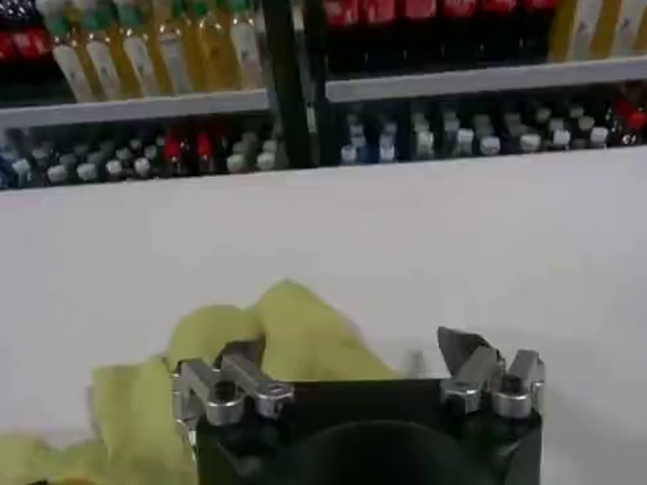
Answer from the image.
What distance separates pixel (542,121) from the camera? Depth: 37.5 in.
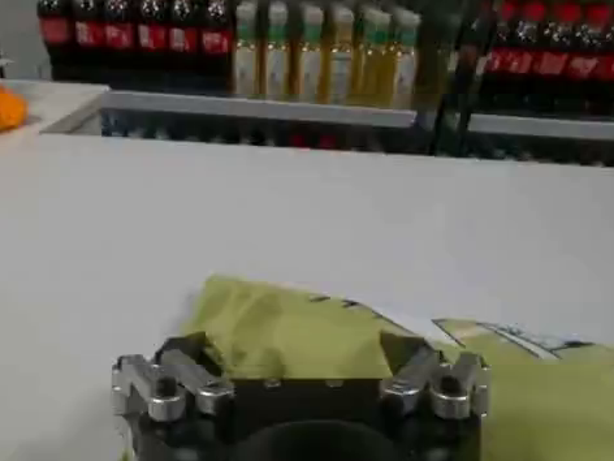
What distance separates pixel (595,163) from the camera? Depth: 50.7 in.
